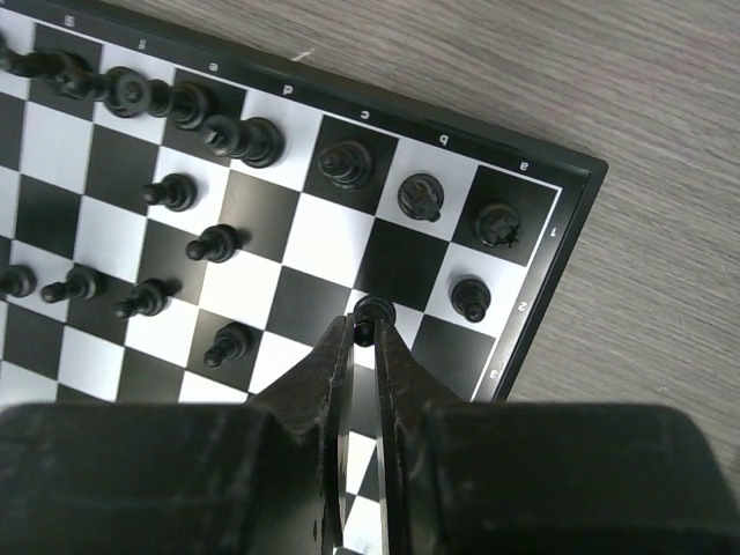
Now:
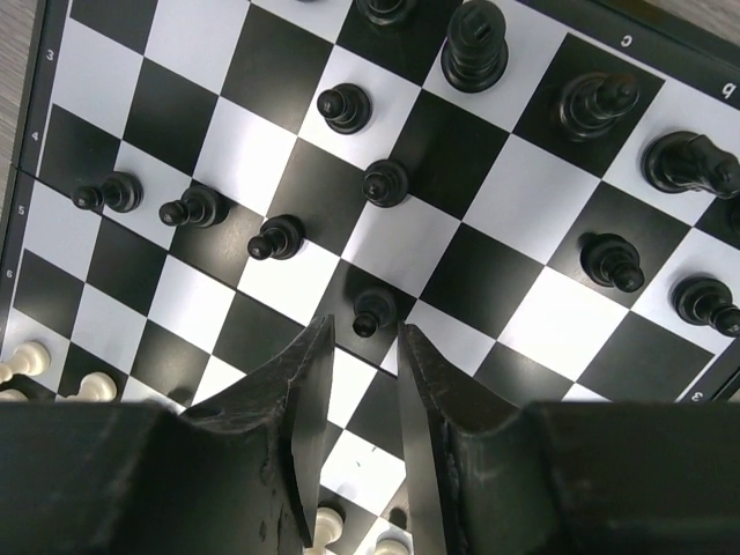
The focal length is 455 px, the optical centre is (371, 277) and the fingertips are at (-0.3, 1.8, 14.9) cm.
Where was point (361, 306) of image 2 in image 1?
[216, 344]
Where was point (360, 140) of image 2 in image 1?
[193, 214]
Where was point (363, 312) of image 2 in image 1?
[214, 348]
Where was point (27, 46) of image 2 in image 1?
out of view
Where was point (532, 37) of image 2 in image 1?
[300, 120]
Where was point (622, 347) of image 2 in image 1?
[427, 343]
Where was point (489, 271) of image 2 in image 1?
[311, 299]
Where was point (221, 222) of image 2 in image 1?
[103, 293]
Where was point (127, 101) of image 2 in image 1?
[13, 208]
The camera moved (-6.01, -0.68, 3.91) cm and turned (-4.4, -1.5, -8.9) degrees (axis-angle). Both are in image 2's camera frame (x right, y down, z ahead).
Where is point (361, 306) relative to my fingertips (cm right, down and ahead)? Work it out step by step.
In image 1: (216, 344)
Lens distortion: small
With the camera's turn undone = (216, 344) rotated by (4.4, 1.5, 8.9) degrees = (224, 285)
Parallax in x = 224 - 361 = -137 px
Pixels from centre = 224 - 371 = -147 px
Depth = (focal length * move right - pixels from centre * move ahead) / parallax = (455 * (-6.01) - (-147) * 3.91) / (-137) = (-2734.55 - (-574.77)) / (-137) = -2159.78 / (-137) = 15.8 cm
Right of the camera = (x - centre x) * depth / focal length = (361 - 371) * 15.8 / 455 = -0.3 cm
Down from the camera = (y - centre y) * depth / focal length = (306 - 277) * 15.8 / 455 = 1.0 cm
From the fingertips = (right, down, depth) - fingertips = (-0.3, 1.0, 15.8) - (-0.3, 1.8, 14.9) = (0.0, -0.8, 0.9) cm
Is that point where the fingertips would close? maybe
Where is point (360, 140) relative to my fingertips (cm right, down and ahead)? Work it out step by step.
In image 1: (193, 214)
Lens distortion: small
With the camera's turn undone = (193, 214) rotated by (4.4, 1.5, 8.9) degrees = (218, 153)
Parallax in x = 218 - 360 = -142 px
Pixels from centre = 218 - 371 = -153 px
Depth = (focal length * move right - pixels from centre * move ahead) / parallax = (455 * (-6.01) - (-153) * 3.91) / (-142) = (-2734.55 - (-598.23)) / (-142) = -2136.32 / (-142) = 15.0 cm
Right of the camera = (x - centre x) * depth / focal length = (360 - 371) * 15.0 / 455 = -0.4 cm
Down from the camera = (y - centre y) * depth / focal length = (140 - 277) * 15.0 / 455 = -4.5 cm
From the fingertips = (right, down, depth) - fingertips = (-0.4, -4.5, 15.0) - (-0.3, 1.8, 14.9) = (-0.1, -6.3, 0.1) cm
Is that point where the fingertips would close? no
